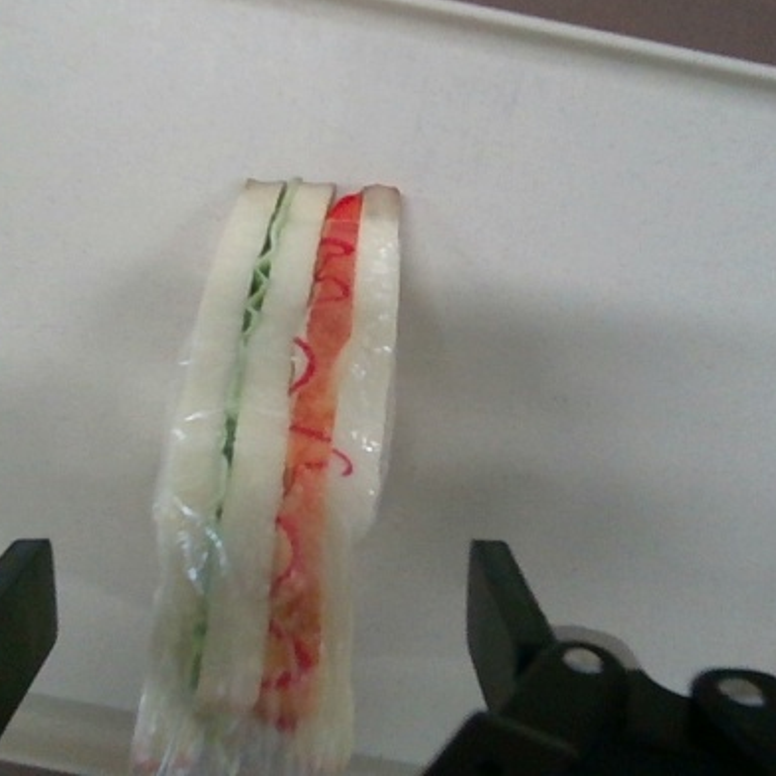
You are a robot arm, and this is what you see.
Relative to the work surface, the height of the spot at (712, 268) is 0.0 cm.
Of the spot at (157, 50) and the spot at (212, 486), the spot at (212, 486) is higher.
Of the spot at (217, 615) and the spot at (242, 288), the spot at (242, 288) is lower.
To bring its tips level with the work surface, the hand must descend 7.8 cm.
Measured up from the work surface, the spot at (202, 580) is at 8.5 cm.
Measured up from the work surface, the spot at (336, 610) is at 8.0 cm.
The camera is 22.5 cm above the work surface.
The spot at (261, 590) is 8.5 cm above the work surface.
